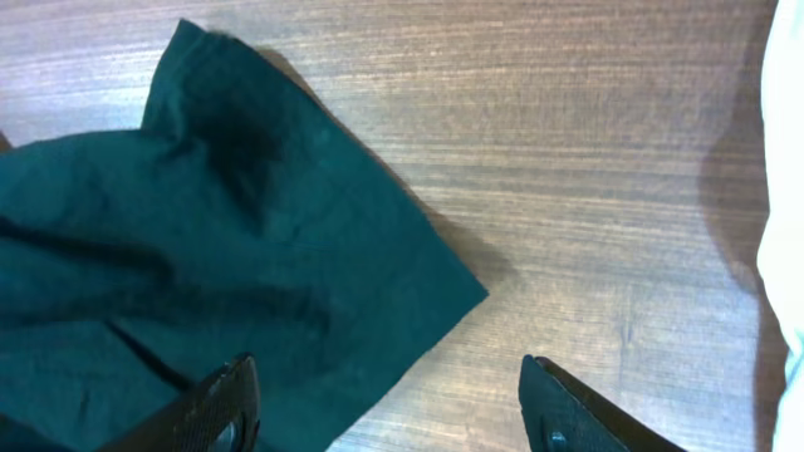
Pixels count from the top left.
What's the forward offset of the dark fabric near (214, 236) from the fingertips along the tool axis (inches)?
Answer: 6.1 inches.
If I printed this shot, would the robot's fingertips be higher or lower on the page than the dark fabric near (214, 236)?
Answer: Lower.
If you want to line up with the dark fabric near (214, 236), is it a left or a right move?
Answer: Left.
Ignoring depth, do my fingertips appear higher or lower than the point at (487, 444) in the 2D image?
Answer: Higher.
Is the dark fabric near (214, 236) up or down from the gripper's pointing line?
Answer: Down.
